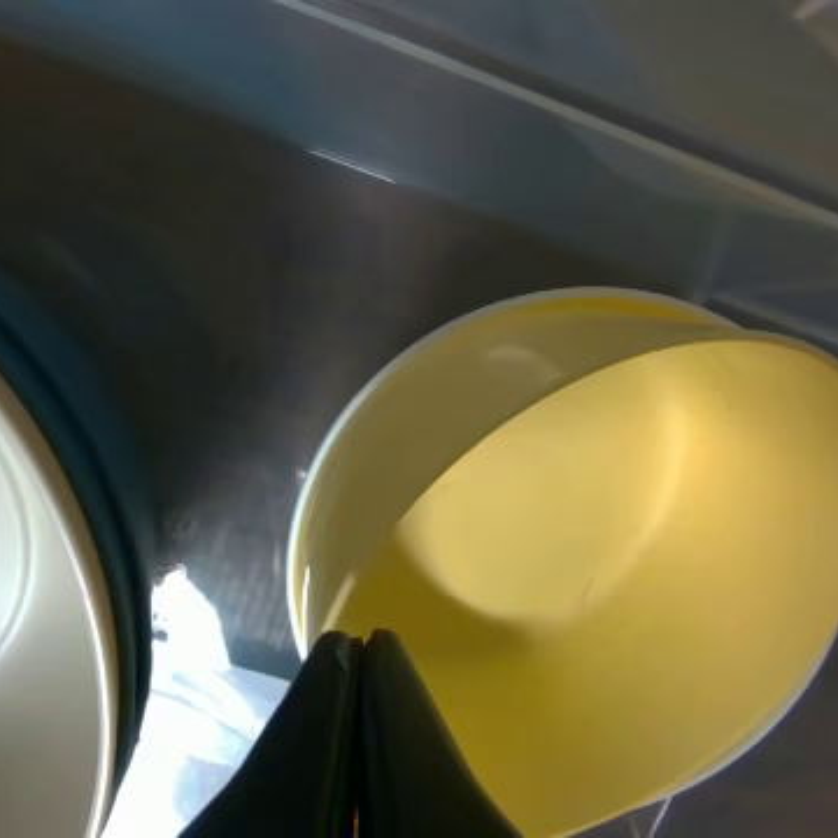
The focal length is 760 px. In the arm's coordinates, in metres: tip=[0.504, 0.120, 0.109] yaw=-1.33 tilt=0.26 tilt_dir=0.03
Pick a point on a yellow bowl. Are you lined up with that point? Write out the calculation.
Yellow bowl: pixel (594, 501)
Going straight down, the gripper lands at: (330, 467)
Offset right in the picture ≈ 0.062 m
Offset up in the picture ≈ -0.001 m
Picture right, in the arm's axes = (cos(yaw), sin(yaw)) = (cos(-1.33), sin(-1.33)) = (0.238, -0.971)
Picture up, in the arm's axes = (-sin(yaw), cos(yaw)) = (0.971, 0.238)
Move = offset right * picture right + offset up * picture up = 0.062 * (0.238, -0.971) + (-0.001) * (0.971, 0.238) = (0.014, -0.060) m
New position = tip + move = (0.504, 0.120) + (0.014, -0.060) = (0.518, 0.060) m
Distance to move = sqrt(0.014^2 + (-0.060)^2) = 0.062 m
Lined up (within 0.02 m)? 0.062 >= 0.02, so no
